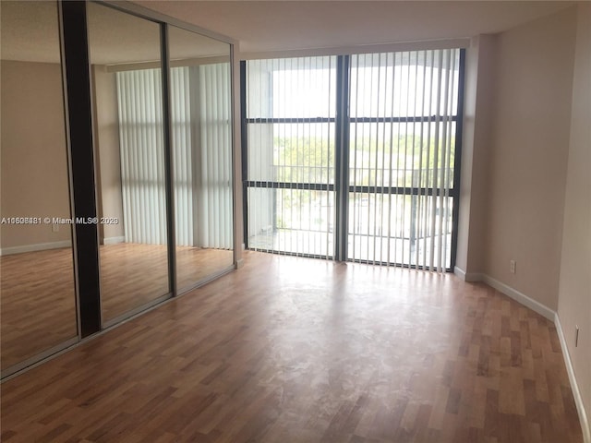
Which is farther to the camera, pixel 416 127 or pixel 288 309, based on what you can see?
pixel 416 127

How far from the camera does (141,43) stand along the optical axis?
165 inches

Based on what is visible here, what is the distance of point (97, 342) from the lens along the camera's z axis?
3.73 m

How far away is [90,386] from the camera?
3.08 metres

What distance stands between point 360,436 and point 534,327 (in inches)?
91.3

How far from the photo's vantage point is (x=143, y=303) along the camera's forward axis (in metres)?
4.43

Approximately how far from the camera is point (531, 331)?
4.02 m

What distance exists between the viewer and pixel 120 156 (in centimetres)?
409

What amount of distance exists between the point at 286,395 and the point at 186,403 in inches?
24.0

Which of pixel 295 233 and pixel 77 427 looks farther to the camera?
pixel 295 233

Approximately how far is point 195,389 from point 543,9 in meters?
4.10

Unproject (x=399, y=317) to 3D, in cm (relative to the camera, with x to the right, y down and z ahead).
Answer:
(94, 87, 433)

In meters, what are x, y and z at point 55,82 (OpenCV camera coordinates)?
(-1.68, -0.97, 3.37)

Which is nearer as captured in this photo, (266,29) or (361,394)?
(361,394)

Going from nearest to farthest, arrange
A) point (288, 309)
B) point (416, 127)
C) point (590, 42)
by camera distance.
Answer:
point (590, 42) → point (288, 309) → point (416, 127)

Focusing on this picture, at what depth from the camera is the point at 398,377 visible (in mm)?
3221

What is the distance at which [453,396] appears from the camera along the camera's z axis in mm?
2967

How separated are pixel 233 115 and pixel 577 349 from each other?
413 cm

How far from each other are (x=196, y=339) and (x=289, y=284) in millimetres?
1696

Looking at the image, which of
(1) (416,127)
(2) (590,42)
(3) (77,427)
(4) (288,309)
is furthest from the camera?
(1) (416,127)

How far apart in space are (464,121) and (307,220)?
7.59 feet

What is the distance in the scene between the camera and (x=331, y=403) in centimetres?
288

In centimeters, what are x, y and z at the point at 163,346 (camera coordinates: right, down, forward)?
(-101, 96, 370)
